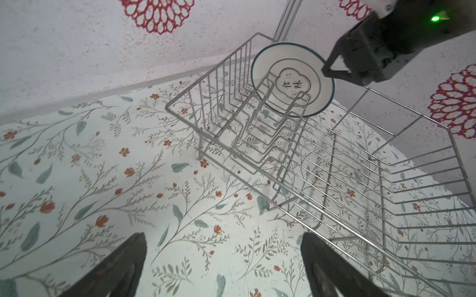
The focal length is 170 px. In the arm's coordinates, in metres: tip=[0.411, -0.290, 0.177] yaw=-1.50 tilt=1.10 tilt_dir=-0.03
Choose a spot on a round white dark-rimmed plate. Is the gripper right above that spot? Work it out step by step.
Round white dark-rimmed plate: at (290, 60)
Where the gripper would land: (198, 263)
Gap right in the image ≈ 0.144 m
Gap up in the image ≈ 0.304 m
Image right, in the arm's axes = (cos(yaw), sin(yaw)) = (cos(-1.50), sin(-1.50)) = (0.071, -0.997)
Image up, in the arm's axes = (-sin(yaw), cos(yaw)) = (0.997, 0.071)
Move = gap right · image right + gap up · image up = 0.144 · (0.071, -0.997) + 0.304 · (0.997, 0.071) = (0.313, -0.122) m
New position = tip + move = (0.411, -0.290) + (0.313, -0.122) = (0.724, -0.412) m
Length of the move = √(0.313² + (-0.122)²) = 0.336 m
Lined up (within 0.02 m)? 0.336 ≥ 0.02, so no
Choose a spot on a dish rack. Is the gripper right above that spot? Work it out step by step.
Dish rack: at (318, 167)
Where the gripper would land: (198, 263)
Gap right in the image ≈ 0.254 m
Gap up in the image ≈ 0.167 m
Image right, in the arm's axes = (cos(yaw), sin(yaw)) = (cos(-1.50), sin(-1.50)) = (0.071, -0.997)
Image up, in the arm's axes = (-sin(yaw), cos(yaw)) = (0.997, 0.071)
Move = gap right · image right + gap up · image up = 0.254 · (0.071, -0.997) + 0.167 · (0.997, 0.071) = (0.185, -0.241) m
New position = tip + move = (0.411, -0.290) + (0.185, -0.241) = (0.596, -0.531) m
Length of the move = √(0.185² + (-0.241)²) = 0.304 m
Lined up (within 0.02 m)? 0.304 ≥ 0.02, so no
